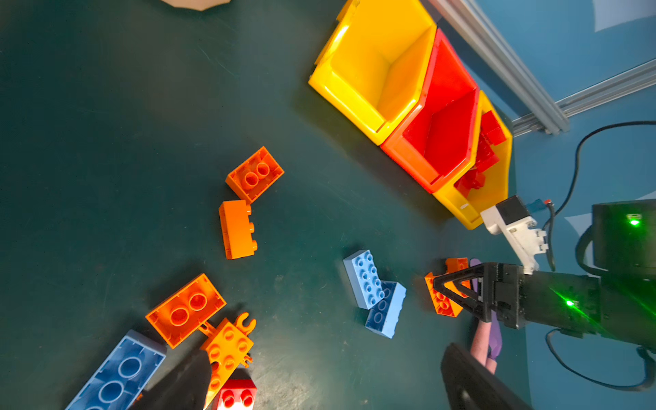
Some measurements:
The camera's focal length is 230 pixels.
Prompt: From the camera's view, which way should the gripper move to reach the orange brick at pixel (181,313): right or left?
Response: Left.

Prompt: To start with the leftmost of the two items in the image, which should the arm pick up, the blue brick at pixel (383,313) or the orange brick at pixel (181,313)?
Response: The orange brick.

